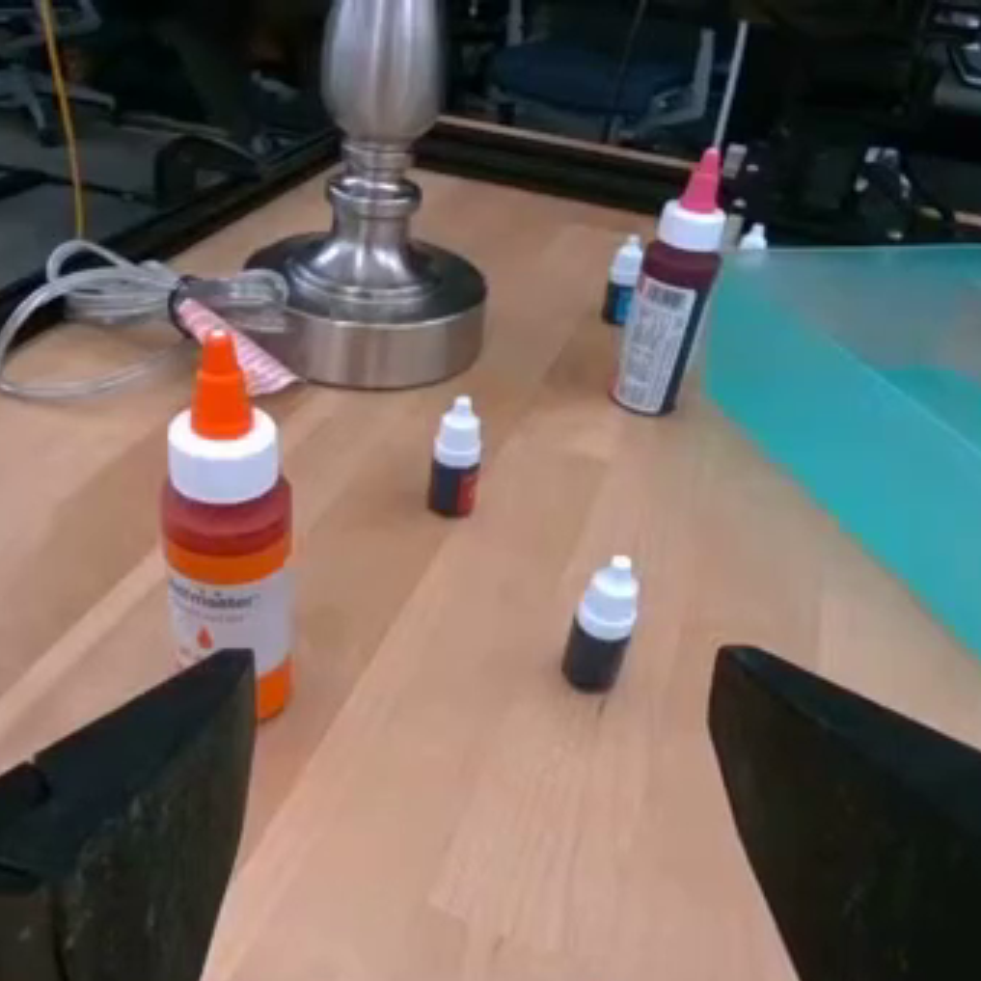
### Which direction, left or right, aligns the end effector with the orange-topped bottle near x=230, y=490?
left

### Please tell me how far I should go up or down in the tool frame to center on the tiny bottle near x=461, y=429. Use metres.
down by 0.030 m

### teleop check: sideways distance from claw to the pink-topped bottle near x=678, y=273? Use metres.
right by 0.108 m

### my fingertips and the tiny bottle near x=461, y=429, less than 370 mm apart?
yes

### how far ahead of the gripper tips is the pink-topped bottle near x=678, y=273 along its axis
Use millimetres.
330 mm

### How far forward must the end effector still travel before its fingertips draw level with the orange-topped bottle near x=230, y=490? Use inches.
5.0 in

